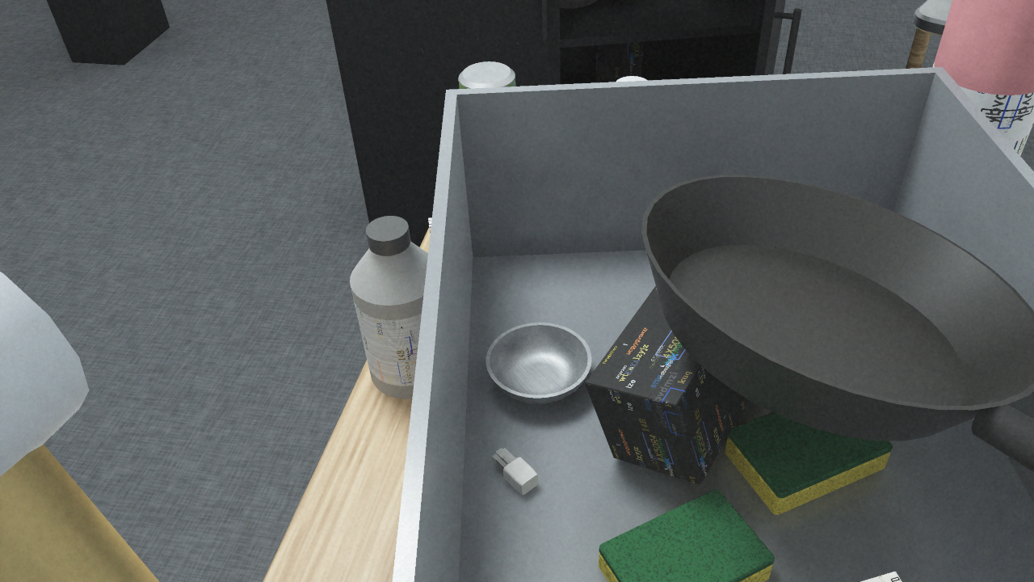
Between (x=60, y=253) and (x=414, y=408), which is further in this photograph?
(x=60, y=253)

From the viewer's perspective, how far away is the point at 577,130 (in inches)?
27.68

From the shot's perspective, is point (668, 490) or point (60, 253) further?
point (60, 253)

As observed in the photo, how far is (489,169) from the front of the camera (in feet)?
2.384

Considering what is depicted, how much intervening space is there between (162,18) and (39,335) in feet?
9.632

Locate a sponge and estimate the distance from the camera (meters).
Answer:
(800, 460), 0.566 meters

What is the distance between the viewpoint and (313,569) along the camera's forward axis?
55.2 centimetres

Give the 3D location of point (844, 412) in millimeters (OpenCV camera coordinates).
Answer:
(164, 61, 425)

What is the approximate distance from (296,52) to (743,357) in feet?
8.179

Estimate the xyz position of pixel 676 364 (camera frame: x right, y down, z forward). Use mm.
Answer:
(102, 47, 543)

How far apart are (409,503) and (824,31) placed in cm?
260.0

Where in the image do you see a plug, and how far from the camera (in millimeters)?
(515,471), 584 millimeters

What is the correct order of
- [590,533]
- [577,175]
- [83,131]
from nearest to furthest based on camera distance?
[590,533] < [577,175] < [83,131]

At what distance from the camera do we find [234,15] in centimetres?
290.5

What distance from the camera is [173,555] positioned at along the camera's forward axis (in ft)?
4.272

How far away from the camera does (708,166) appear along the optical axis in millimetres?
728

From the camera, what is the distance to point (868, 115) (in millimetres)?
697

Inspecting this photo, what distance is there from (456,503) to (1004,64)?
0.533 meters

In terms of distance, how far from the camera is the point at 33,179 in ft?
7.069
